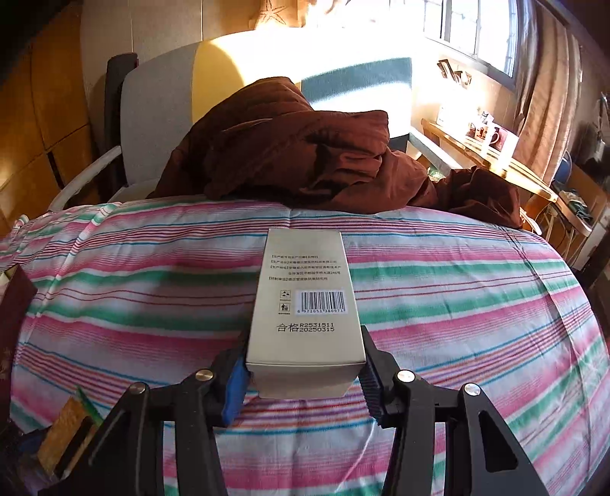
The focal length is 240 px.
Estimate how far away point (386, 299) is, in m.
0.183
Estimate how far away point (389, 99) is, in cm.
56.2
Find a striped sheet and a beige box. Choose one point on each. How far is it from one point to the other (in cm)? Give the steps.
Striped sheet: pixel (147, 288), depth ≈ 17.3 cm
Beige box: pixel (305, 348), depth ≈ 8.6 cm
Gap in the image plane ≈ 13.9 cm
Depth gap = 17.3 - 8.6 = 8.7 cm
Straight-line distance = √(gap in the image plane² + depth gap²) = √(13.9² + 8.7²) = 16.4 cm
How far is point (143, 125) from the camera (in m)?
0.583
